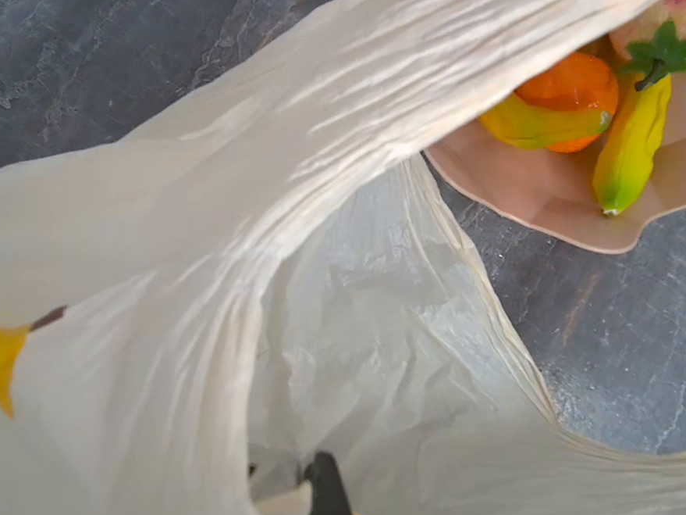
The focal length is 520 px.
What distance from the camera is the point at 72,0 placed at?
12.46 inches

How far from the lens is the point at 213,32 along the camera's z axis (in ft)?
1.100

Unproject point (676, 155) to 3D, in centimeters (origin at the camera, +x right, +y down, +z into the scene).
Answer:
(20.7, -6.3, 34.7)

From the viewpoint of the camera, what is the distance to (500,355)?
0.343 meters

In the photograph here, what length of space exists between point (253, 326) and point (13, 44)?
1.063ft

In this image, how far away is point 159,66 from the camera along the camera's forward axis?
0.324 m

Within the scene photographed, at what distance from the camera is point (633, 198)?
319 millimetres

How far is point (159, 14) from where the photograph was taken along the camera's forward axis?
12.92 inches

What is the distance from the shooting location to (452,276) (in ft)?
1.127

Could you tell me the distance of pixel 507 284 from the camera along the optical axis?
1.168 feet

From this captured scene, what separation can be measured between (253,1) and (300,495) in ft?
1.089

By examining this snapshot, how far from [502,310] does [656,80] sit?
155 millimetres

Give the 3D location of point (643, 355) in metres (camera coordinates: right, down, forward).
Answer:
(0.191, 0.056, 0.370)

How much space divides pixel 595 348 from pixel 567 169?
10.9cm

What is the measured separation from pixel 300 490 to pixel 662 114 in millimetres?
335

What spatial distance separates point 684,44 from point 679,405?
211mm

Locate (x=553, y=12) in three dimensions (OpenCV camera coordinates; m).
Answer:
(0.033, -0.036, 0.083)

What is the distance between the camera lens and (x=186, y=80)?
1.072 feet
